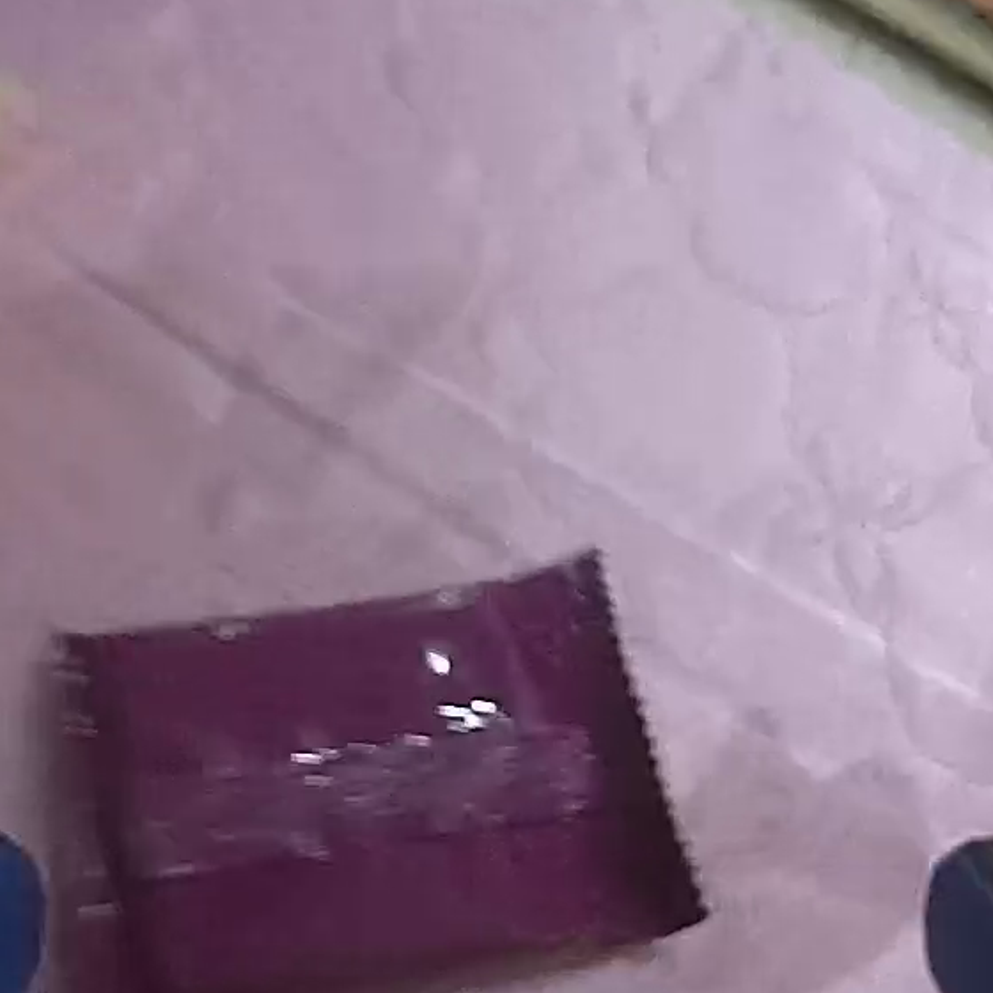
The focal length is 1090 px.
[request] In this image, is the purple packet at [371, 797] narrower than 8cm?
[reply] Yes
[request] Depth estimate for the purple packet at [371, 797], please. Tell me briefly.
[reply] The purple packet at [371, 797] appears at a camera distance of 12.5cm.
